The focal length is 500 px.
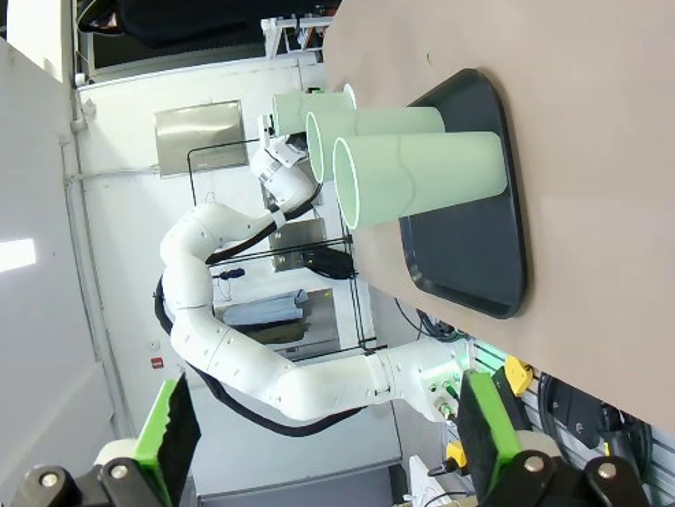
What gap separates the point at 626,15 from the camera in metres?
0.266

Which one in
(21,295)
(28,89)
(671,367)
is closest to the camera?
(671,367)

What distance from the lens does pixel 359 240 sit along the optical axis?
1124 mm

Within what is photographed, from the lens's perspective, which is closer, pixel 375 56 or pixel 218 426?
pixel 375 56

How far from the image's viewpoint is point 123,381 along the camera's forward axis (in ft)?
13.775

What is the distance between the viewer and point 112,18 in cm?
222.1

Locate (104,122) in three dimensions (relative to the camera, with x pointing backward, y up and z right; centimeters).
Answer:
(-406.5, 118.9, -210.3)

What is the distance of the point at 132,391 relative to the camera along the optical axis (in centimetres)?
421.4

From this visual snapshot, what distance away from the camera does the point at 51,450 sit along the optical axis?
2654mm

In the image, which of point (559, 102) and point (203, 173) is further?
point (203, 173)

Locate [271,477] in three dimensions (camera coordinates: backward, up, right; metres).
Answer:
(-4.474, -2.177, -0.624)

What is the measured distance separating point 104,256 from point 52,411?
1661 mm

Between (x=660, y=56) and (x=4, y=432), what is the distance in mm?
2991

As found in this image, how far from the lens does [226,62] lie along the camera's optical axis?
422.3 cm

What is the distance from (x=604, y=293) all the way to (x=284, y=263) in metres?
3.999

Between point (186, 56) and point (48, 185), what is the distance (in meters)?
1.737

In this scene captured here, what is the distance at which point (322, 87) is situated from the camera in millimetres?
4274

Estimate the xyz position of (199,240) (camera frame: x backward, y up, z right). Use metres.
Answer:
(-1.124, 0.030, -0.320)

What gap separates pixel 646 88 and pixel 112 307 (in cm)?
451.6

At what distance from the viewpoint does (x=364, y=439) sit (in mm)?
4600

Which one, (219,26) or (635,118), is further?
(219,26)

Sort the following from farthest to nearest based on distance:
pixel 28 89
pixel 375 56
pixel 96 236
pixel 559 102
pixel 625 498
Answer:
1. pixel 96 236
2. pixel 28 89
3. pixel 375 56
4. pixel 559 102
5. pixel 625 498

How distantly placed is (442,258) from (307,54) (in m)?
4.091
